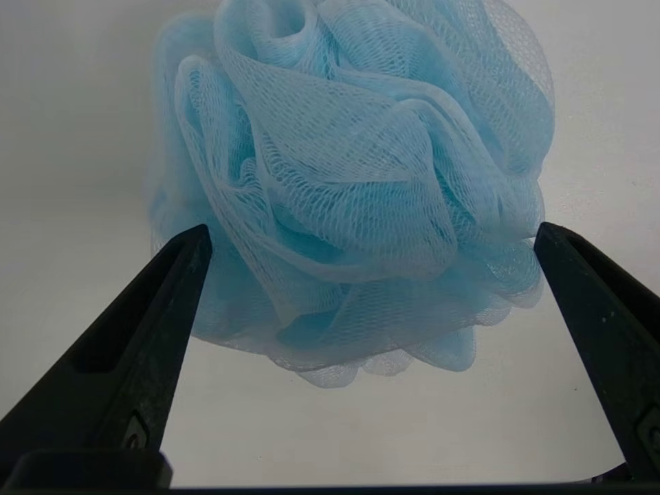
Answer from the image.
Next: the pouf at [352, 185] or point [646, 146], which is closer to the camera?
Options: the pouf at [352, 185] | point [646, 146]
-> the pouf at [352, 185]
Work out how far point [421, 434] is from the camera's viewpoint.
Options: 0.252 m | 0.126 m
-> 0.252 m
How far off is point [546, 403] from whoever took this picture?
Options: 0.463 m | 0.246 m
-> 0.246 m
So how far away from us is point [586, 319] in this picture?
Options: 0.048 m | 0.100 m
-> 0.100 m
Work out how far point [408, 322] is from the camera's viewpoint.
Options: 0.134 m | 0.292 m
-> 0.134 m
Give the 3D distance separating point [646, 146] and the pouf at [352, 185].
Options: 0.107 m | 0.173 m
-> 0.173 m
What depth does the camera see point [299, 425] at?
Options: 0.444 m | 0.250 m | 1.400 m | 0.788 m
-> 0.250 m
